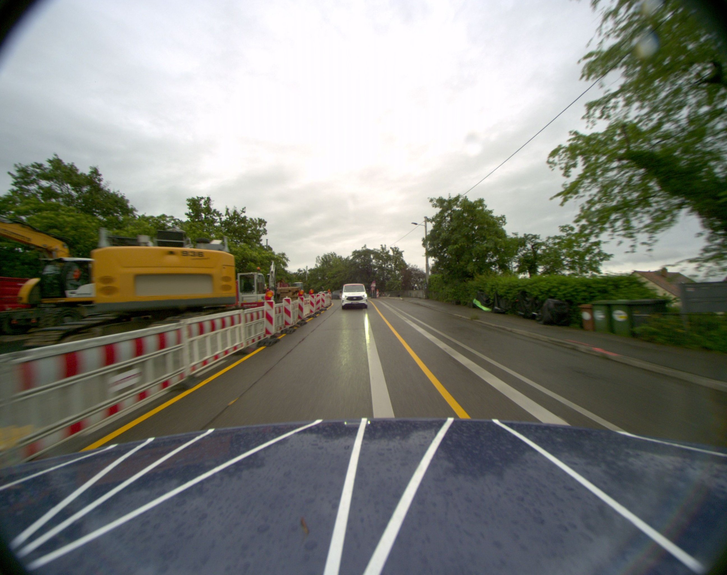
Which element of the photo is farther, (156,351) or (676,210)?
(676,210)

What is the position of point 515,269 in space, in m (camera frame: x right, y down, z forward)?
(10.83, -1.46, 18.42)

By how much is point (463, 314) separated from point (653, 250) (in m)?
7.50

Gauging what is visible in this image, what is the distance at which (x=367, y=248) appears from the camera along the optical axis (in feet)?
165

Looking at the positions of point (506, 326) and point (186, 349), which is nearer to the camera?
point (186, 349)

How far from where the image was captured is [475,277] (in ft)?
57.7

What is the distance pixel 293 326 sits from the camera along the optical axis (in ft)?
34.3

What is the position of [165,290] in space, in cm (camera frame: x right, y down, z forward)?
(-480, 0, 616)

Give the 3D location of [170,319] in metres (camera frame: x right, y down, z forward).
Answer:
(-5.52, 0.84, 7.26)

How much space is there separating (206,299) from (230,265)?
1200mm

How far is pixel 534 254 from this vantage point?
702 inches

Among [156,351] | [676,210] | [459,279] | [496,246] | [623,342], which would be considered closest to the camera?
[156,351]

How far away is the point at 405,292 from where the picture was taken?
125 ft

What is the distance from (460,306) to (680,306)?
41.3 ft

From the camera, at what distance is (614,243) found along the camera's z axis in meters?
10.4

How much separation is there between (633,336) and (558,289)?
9.27 ft

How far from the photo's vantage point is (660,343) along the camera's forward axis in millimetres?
6031

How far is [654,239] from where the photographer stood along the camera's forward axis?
8.54 m

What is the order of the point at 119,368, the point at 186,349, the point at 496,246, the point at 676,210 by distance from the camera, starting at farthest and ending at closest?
the point at 496,246
the point at 676,210
the point at 186,349
the point at 119,368

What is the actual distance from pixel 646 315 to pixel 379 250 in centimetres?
4781

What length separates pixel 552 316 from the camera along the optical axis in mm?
8910

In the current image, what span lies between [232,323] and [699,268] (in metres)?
14.0

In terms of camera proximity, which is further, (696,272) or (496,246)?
(496,246)
